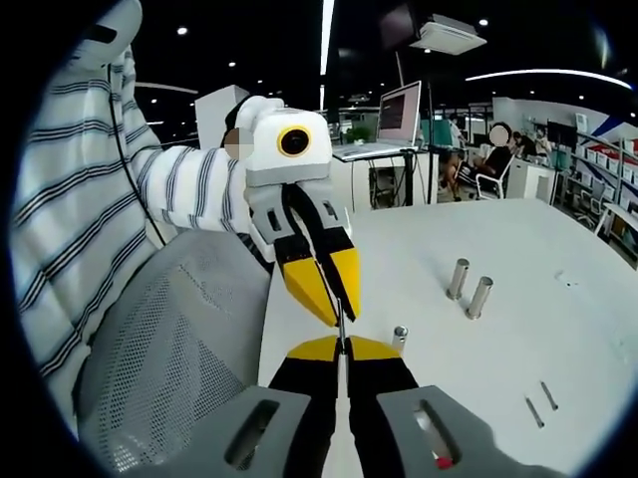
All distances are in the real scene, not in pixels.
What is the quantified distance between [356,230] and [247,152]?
39.1 centimetres

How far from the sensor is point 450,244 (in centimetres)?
41.6

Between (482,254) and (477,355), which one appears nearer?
(477,355)

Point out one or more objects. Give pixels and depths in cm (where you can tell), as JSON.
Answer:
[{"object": "loose cotter pins", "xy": [535, 412]}, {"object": "upright metal pins", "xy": [458, 280], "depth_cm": 26.6}, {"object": "cotter pin", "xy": [341, 327]}]

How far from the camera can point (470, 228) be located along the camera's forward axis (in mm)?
469

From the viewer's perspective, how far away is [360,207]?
2.061 metres

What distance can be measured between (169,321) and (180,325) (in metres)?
0.016

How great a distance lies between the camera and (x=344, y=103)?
4399 mm

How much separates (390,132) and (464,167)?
164.8 cm

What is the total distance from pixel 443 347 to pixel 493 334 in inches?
3.30

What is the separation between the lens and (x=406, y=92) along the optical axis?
0.582m

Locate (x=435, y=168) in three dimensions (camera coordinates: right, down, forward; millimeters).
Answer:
(1038, -759, 1854)

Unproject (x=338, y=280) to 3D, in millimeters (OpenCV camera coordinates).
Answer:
(4, 24, 139)

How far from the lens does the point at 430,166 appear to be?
173.0cm

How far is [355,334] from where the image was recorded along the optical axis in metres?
0.258

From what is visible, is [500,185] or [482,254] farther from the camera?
[500,185]

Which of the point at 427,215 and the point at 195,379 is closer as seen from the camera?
the point at 195,379

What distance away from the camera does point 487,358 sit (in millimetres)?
180
